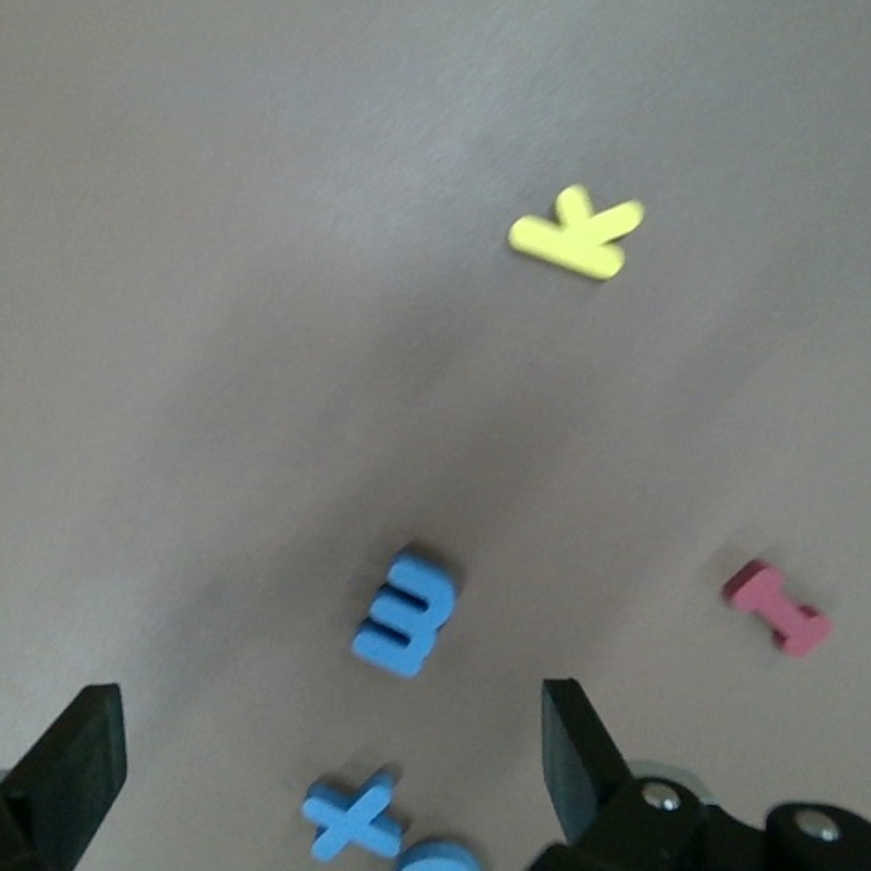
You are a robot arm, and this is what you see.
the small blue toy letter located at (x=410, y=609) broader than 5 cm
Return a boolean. False
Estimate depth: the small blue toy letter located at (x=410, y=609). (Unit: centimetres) Roughly 22.8 cm.
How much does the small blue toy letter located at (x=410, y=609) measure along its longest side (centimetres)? Roughly 3.8 cm.
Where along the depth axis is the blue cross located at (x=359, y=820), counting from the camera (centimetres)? Roughly 24.5 cm.
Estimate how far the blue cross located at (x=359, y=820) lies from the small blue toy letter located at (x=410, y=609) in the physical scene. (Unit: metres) Roughly 0.081 m.
